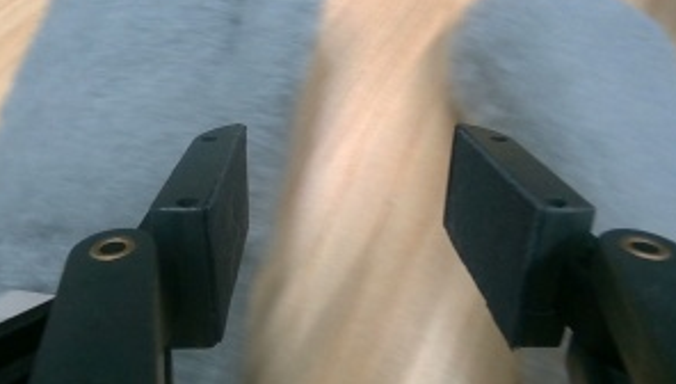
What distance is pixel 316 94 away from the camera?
186 millimetres

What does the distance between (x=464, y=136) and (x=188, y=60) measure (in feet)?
0.370

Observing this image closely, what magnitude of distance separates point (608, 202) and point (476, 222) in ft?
0.188

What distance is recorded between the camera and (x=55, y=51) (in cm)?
17.5

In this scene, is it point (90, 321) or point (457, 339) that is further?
point (457, 339)

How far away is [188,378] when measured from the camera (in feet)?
0.415

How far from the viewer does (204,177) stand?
8.7cm

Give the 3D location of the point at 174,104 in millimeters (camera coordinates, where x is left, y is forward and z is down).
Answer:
(56, 167, -30)

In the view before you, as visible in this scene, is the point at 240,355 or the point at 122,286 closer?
the point at 122,286

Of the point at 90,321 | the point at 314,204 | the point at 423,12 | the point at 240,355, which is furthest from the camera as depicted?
the point at 423,12

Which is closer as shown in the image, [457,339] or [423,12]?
[457,339]

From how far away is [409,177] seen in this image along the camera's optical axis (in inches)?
6.89

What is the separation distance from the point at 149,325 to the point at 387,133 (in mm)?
134

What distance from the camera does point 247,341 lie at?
0.148m

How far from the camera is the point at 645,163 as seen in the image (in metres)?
0.139

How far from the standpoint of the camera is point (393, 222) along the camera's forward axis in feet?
0.548

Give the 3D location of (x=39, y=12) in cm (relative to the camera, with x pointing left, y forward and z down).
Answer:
(12.1, 19.1, -7.3)

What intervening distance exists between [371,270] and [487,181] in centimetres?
7.6

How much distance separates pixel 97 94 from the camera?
167mm

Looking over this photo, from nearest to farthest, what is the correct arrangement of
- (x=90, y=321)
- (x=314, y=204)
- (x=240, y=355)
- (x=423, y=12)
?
(x=90, y=321) < (x=240, y=355) < (x=314, y=204) < (x=423, y=12)

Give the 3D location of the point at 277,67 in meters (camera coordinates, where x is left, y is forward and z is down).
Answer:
(0.021, 0.172, -0.044)

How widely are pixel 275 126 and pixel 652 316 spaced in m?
0.127

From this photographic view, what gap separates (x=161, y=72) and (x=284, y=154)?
0.053 m
